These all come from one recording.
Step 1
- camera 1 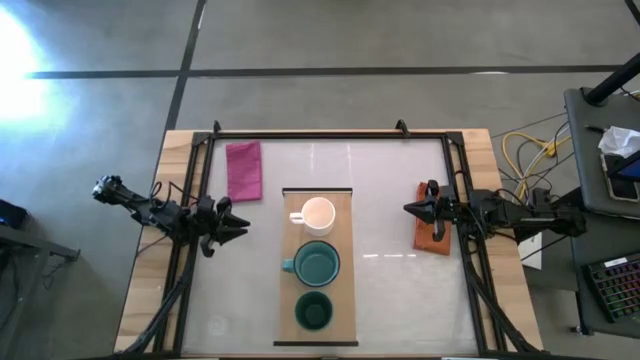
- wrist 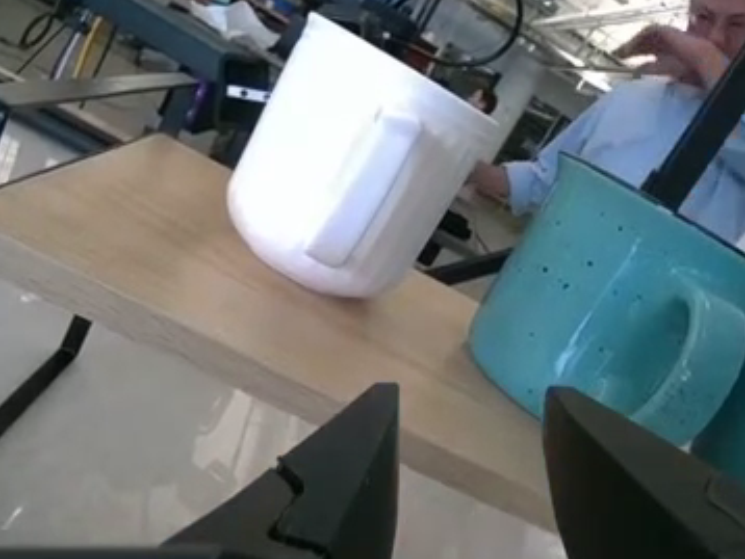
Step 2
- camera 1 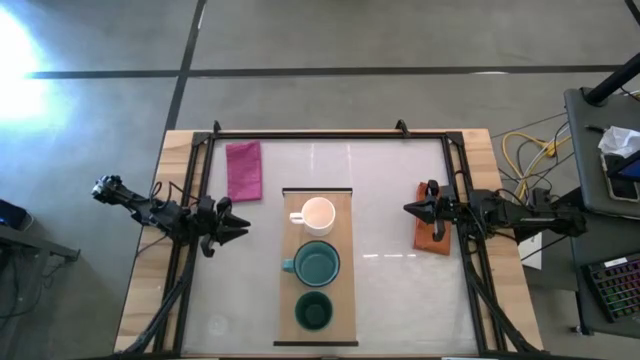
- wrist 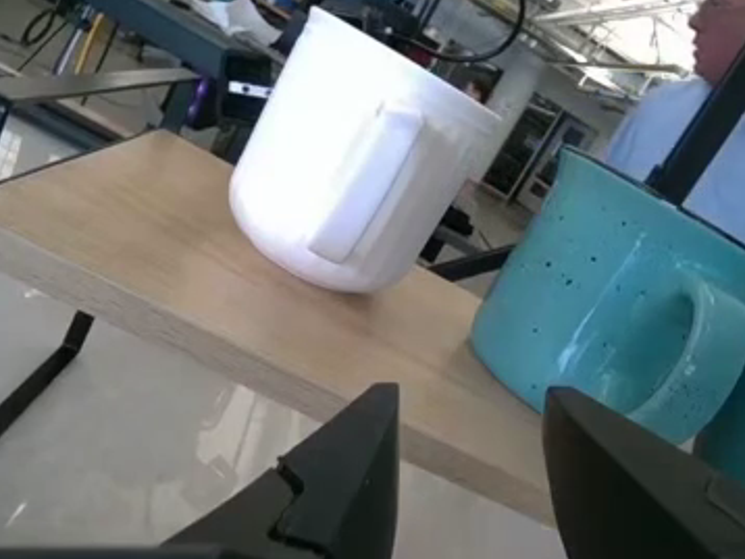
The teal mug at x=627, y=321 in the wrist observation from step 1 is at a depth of 25 cm.
